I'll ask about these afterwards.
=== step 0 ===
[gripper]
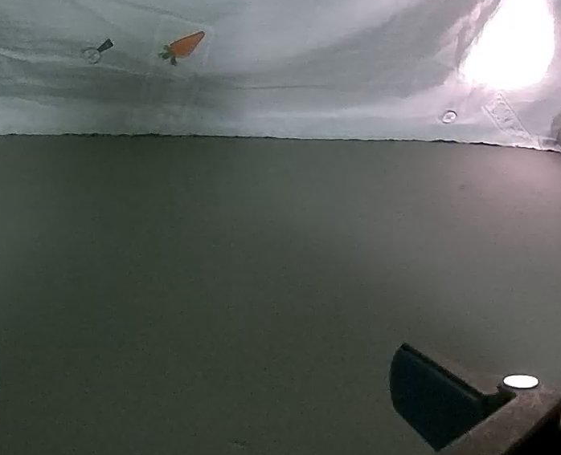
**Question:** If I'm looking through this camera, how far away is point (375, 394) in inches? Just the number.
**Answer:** 20.4

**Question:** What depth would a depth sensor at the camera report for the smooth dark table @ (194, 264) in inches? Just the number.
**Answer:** 26.1

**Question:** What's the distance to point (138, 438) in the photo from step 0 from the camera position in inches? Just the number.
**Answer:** 17.9

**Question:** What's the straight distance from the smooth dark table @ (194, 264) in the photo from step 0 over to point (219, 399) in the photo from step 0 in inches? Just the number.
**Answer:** 7.9

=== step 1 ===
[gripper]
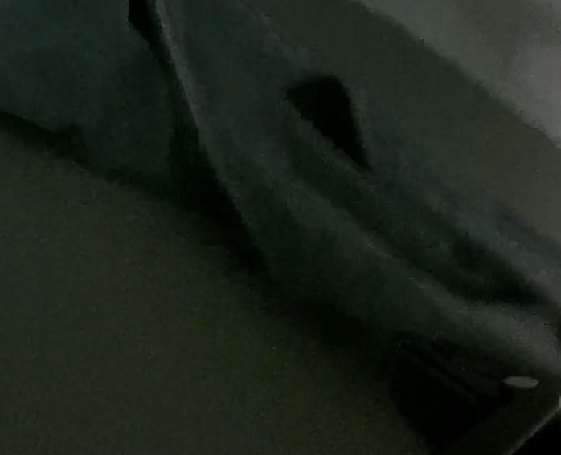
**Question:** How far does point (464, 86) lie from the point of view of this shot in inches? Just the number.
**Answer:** 22.8

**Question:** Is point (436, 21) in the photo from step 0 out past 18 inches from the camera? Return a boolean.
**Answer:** true

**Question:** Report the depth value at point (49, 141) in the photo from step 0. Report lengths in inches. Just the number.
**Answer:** 36.0

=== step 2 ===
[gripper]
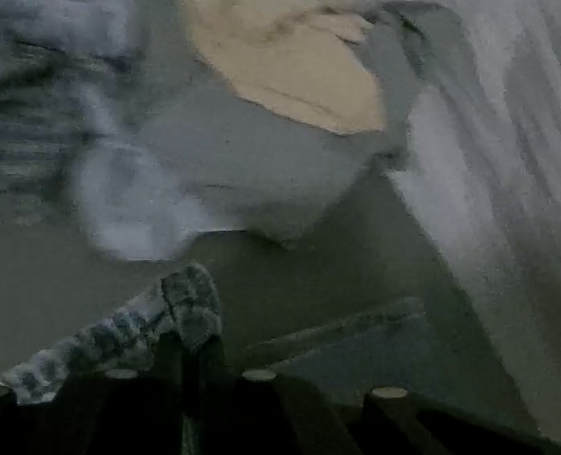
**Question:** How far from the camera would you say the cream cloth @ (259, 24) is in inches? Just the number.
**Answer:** 17.3

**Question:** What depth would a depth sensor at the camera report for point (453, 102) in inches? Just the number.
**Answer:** 23.0

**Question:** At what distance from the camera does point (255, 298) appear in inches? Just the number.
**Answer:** 16.2

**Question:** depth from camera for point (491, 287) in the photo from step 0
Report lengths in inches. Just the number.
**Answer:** 25.8

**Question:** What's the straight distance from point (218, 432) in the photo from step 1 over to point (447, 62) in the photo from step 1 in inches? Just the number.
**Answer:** 17.9

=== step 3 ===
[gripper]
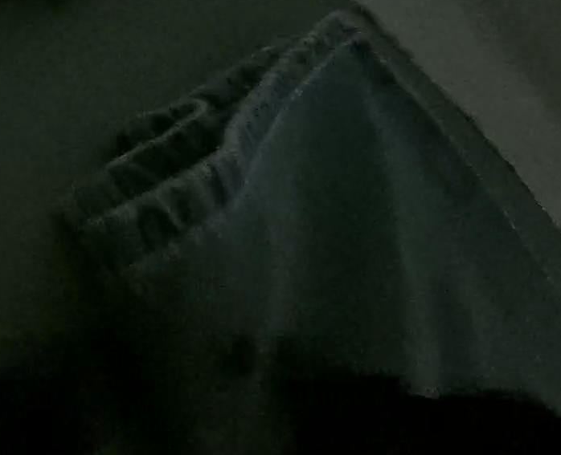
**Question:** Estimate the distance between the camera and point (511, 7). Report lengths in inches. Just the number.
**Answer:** 14.5

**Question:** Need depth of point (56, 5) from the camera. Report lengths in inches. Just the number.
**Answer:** 9.1

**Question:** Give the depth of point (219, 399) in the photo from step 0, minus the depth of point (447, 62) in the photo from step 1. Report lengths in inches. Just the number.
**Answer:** -3.7

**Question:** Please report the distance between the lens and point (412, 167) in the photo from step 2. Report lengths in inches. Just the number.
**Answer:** 24.3

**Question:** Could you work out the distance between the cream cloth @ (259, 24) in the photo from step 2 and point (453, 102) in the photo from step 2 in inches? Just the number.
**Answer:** 9.5

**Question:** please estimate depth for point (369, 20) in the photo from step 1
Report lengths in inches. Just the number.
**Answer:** 22.5

